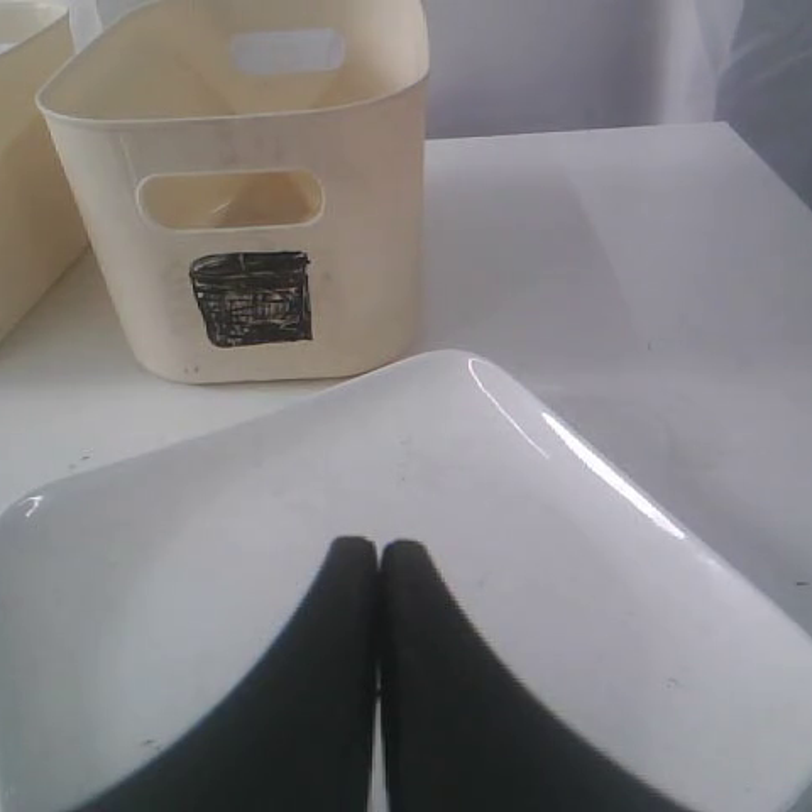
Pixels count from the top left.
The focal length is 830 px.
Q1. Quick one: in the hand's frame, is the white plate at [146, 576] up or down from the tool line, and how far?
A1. 11.6cm down

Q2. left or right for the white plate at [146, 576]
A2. Left

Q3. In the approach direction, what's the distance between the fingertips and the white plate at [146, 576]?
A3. Approximately 17.6cm

